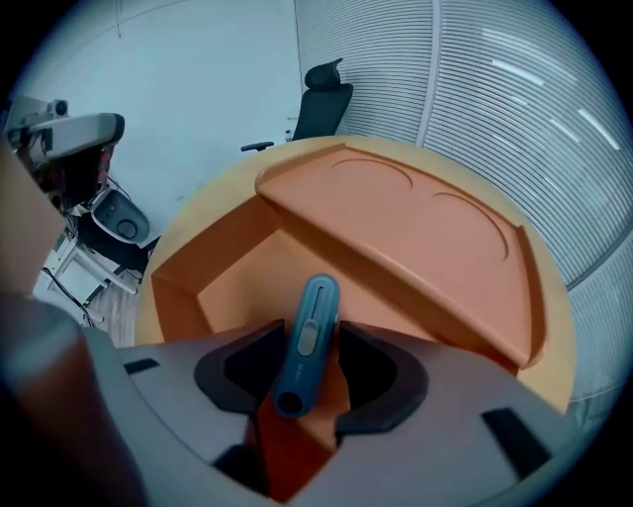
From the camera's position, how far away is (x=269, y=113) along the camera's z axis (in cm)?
114.2

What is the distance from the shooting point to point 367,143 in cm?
47.9

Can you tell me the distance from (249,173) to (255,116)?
1.426 m

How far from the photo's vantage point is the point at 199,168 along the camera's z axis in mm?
1132

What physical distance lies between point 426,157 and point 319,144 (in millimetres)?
385

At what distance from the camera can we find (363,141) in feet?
1.641

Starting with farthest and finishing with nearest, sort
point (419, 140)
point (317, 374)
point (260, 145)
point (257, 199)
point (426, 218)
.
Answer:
point (260, 145)
point (419, 140)
point (257, 199)
point (426, 218)
point (317, 374)

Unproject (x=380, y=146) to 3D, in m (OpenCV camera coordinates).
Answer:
(0.235, -0.379, 0.458)

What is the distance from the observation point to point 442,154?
524mm

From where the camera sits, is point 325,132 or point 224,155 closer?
point 325,132

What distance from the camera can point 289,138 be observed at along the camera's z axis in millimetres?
1252

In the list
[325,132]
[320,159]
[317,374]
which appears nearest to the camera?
[317,374]

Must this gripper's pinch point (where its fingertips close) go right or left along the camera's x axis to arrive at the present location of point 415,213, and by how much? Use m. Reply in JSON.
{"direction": "right", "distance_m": 0.087}

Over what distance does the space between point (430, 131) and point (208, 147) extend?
5.582 feet

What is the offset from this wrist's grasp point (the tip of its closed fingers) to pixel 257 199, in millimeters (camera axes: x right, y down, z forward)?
(-49, -102, 29)

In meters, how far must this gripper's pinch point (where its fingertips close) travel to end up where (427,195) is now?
0.155

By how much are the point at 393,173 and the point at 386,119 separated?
0.895 metres

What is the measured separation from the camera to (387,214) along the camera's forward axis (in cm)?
10.5

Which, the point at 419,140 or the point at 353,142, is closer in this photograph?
the point at 353,142

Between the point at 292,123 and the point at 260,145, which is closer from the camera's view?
the point at 260,145

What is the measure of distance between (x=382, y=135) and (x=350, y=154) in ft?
2.869

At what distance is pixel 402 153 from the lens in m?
0.409

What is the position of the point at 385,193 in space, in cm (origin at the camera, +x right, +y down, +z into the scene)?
(6.1, -5.0, 12.1)

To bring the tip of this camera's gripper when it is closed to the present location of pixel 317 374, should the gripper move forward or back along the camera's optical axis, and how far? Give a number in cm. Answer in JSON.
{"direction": "back", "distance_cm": 2.9}

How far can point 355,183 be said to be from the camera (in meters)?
0.131

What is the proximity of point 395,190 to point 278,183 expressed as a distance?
0.363 feet

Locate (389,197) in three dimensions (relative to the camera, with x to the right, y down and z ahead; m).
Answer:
(0.063, -0.045, 0.118)
